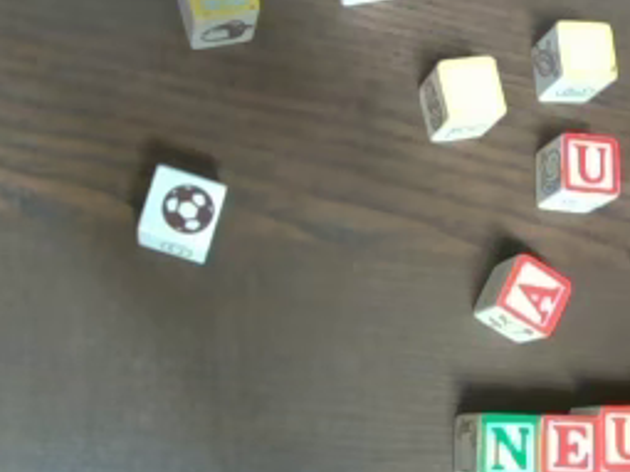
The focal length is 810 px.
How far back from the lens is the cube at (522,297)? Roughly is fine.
0.36 m
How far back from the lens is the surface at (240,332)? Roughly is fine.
0.36 m
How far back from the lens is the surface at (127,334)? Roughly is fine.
0.35 m
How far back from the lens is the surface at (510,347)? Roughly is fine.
0.39 m
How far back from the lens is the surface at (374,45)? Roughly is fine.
0.41 m
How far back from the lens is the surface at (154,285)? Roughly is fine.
0.36 m
